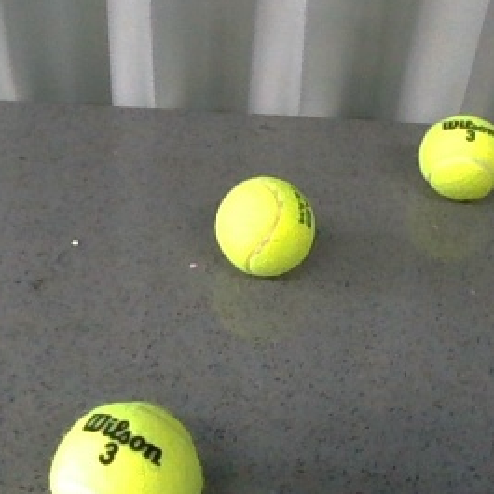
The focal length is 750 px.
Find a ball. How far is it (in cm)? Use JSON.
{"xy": [129, 481], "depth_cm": 30.7}
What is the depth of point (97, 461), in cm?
31.0
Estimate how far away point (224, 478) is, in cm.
37.5
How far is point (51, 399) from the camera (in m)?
0.41
